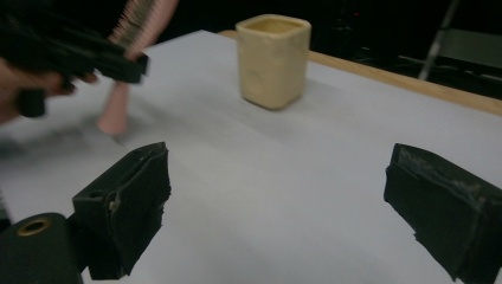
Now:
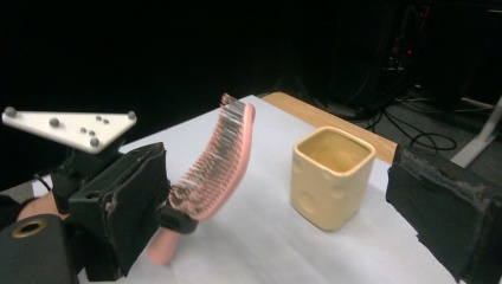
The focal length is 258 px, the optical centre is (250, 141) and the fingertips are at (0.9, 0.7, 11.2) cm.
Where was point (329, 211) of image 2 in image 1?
[273, 82]
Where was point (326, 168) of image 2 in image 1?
[265, 33]
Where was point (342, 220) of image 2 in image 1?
[287, 100]
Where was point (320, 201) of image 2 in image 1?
[264, 75]
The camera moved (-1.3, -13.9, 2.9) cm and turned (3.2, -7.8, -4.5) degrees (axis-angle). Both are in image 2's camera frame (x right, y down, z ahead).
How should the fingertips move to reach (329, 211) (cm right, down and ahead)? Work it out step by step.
In image 1: (273, 82)
Lens distortion: small
Corrected for the turn = (273, 82) rotated by (-3.2, 7.8, 4.5) degrees = (313, 99)
Disparity in y = 99 − 211 = -112 px
Pixels from centre = 99 − 141 = -42 px
Depth = (focal length × move down − pixels from centre × move ahead) ÷ disparity = (258 × (-13.9) − (-42) × 2.9) ÷ (-112) = (-3586.2 − (-121.8)) ÷ (-112) = -3464.4 ÷ (-112) = 30.9 cm
Right of the camera = (x − centre x) × depth ÷ focal length = (329 − 250) × 30.9 ÷ 258 = 9.5 cm
Down from the camera = (y − centre y) × depth ÷ focal length = (211 − 141) × 30.9 ÷ 258 = 8.4 cm
Offset = (right, down, depth) − fingertips = (9.5, 8.4, 30.9) − (0.9, 0.7, 11.2) = (8.6, 7.7, 19.7) cm
Between the fingers? no
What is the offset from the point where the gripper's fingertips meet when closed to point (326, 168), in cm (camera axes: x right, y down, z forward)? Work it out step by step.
In image 1: (265, 33)
Lens distortion: small
Corrected for the turn = (265, 33) rotated by (-3.2, 7.8, 4.5) degrees = (308, 51)
Disparity in y = 51 − 168 = -117 px
Pixels from centre = 51 − 141 = -90 px
Depth = (focal length × move down − pixels from centre × move ahead) ÷ disparity = (258 × (-13.9) − (-90) × 2.9) ÷ (-117) = (-3586.2 − (-261)) ÷ (-117) = -3325.2 ÷ (-117) = 28.4 cm
Right of the camera = (x − centre x) × depth ÷ focal length = (326 − 250) × 28.4 ÷ 258 = 8.4 cm
Down from the camera = (y − centre y) × depth ÷ focal length = (168 − 141) × 28.4 ÷ 258 = 3.0 cm
Offset = (right, down, depth) − fingertips = (8.4, 3.0, 28.4) − (0.9, 0.7, 11.2) = (7.5, 2.3, 17.2) cm
Between the fingers? no
